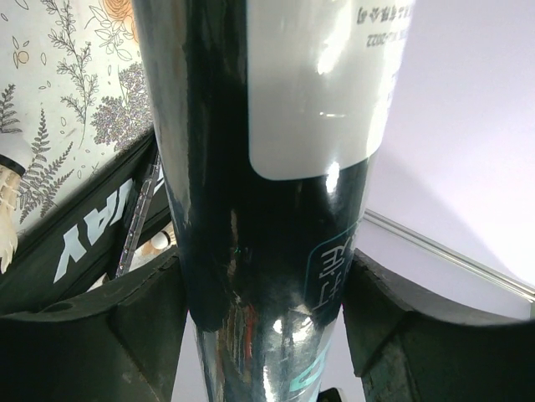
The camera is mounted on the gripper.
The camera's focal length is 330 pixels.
I need to move sideways to line up with the shuttlecock seen at 15,151, and the move is 6 in left.
The forward offset of the shuttlecock seen at 15,151 from the gripper's fingertips along the gripper's pointing direction is 3 in.
